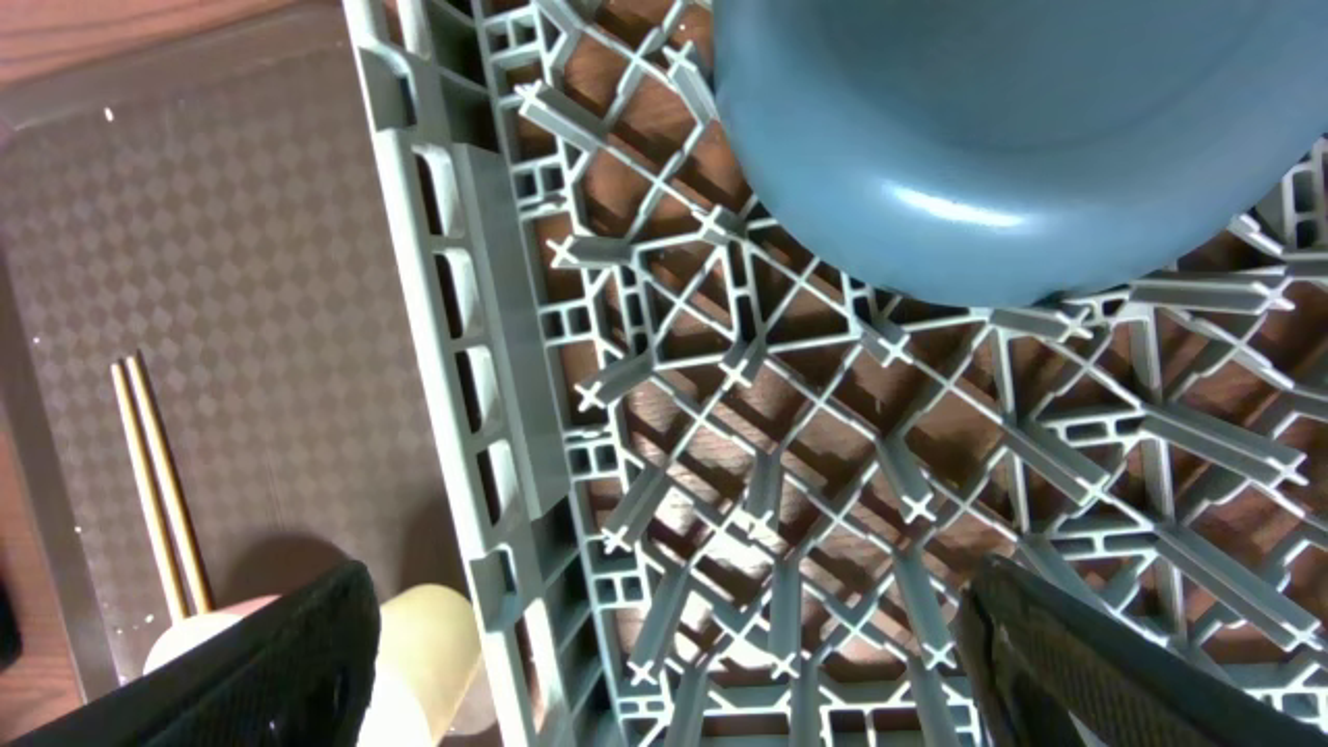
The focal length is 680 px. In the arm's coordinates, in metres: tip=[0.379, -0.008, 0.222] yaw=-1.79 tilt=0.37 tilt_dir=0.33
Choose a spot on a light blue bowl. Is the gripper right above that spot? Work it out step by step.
Light blue bowl: pixel (999, 148)
Spot straight below the gripper: (755, 390)
Offset right in the image ≈ 0.073 m
Offset up in the image ≈ 0.087 m
Image right, in the arm's axes = (cos(yaw), sin(yaw)) = (cos(-1.79), sin(-1.79)) = (-0.217, -0.976)
Image up, in the arm's axes = (-sin(yaw), cos(yaw)) = (0.976, -0.217)
Move = offset right × image right + offset up × image up = 0.073 × (-0.217, -0.976) + 0.087 × (0.976, -0.217) = (0.069, -0.090) m
Target = tip + move = (0.379, -0.008) + (0.069, -0.090) = (0.448, -0.098) m
Length of the move = √(0.069² + (-0.090)²) = 0.113 m
Lined up (within 0.02 m)? 0.113 ≥ 0.02, so no
